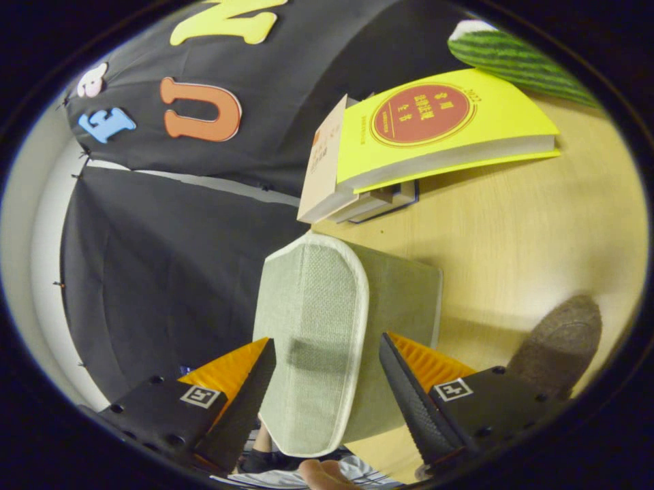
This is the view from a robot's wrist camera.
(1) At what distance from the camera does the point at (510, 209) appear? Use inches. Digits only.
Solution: 7
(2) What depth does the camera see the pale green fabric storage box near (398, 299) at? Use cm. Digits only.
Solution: 20
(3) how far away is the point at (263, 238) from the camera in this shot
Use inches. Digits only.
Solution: 38
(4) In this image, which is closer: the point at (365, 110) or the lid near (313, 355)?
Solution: lid near (313, 355)
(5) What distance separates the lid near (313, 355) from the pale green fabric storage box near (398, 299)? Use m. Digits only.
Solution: 0.10
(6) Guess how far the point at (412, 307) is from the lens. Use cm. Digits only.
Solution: 21
